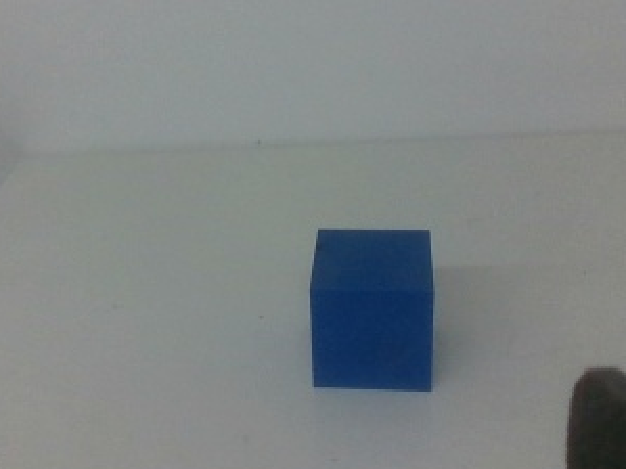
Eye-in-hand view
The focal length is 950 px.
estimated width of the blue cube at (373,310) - 2 in
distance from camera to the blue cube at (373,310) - 15 in
